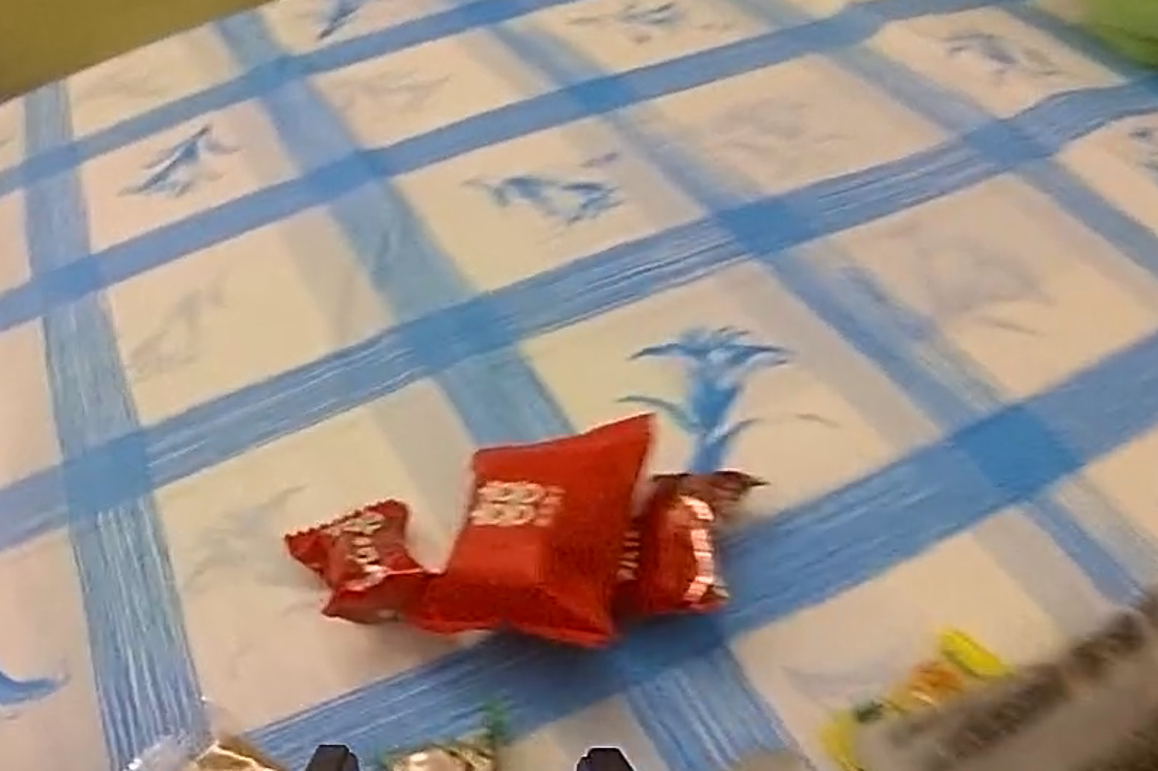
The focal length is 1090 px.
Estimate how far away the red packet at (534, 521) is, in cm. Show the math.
Real span ≈ 3.5 cm
Edge pixels: (467, 509), (626, 539)
Apparent span = √((626 − 467)² + (539 − 509)²) = 162 px
Distance from the camera = focal length × real span / apparent span = 1090 × 3.5 / 162 = 23.5 cm
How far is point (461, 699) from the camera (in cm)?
23.9
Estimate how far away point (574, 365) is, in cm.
30.8
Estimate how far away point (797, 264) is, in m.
0.32
